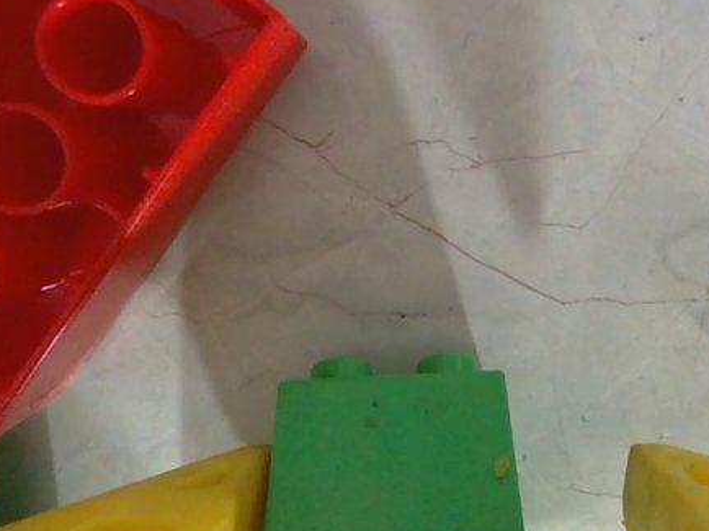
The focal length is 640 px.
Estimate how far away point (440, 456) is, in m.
0.081
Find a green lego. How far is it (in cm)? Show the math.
Location: (396, 528)
Edges: (270, 490), (518, 490)
Size in pixels = 518 - 270 = 248 px
Real size: about 3.1 cm
Distance = focal length * real size / size in pixels = 640 * 3.1 / 248 = 8.0 cm
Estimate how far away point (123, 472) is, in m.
0.101
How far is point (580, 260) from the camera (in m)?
0.101
